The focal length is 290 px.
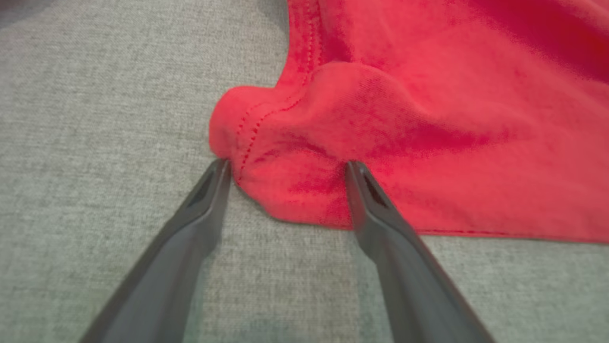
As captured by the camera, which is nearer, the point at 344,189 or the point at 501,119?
the point at 344,189

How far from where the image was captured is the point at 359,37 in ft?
0.372

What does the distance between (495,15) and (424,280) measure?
145mm

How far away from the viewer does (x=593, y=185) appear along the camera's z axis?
5.03 inches

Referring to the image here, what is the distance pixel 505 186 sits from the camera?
11.8cm

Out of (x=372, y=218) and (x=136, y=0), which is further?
(x=136, y=0)

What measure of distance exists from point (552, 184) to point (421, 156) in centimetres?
5.7

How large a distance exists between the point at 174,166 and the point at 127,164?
1.5 cm

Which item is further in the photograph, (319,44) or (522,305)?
(319,44)

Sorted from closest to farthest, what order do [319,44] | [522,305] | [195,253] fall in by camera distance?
[195,253] → [522,305] → [319,44]

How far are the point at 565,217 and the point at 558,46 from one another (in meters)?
0.090

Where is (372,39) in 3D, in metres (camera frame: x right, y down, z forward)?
(0.028, -0.054, 0.118)

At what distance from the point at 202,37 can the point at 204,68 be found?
20 mm

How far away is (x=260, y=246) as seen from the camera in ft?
0.298

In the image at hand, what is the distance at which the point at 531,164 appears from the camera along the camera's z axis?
0.416ft

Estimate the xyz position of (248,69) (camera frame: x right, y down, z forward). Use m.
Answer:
(-0.024, -0.044, 0.122)

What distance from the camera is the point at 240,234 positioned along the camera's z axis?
91mm

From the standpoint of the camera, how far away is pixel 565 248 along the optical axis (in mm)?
114

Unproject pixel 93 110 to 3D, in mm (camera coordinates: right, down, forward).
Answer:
(-78, -22, 99)

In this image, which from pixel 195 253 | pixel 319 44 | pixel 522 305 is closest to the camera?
pixel 195 253

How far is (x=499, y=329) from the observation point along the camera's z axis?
0.096 meters

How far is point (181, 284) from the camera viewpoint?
0.219ft

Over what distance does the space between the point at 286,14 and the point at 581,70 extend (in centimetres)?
15.2
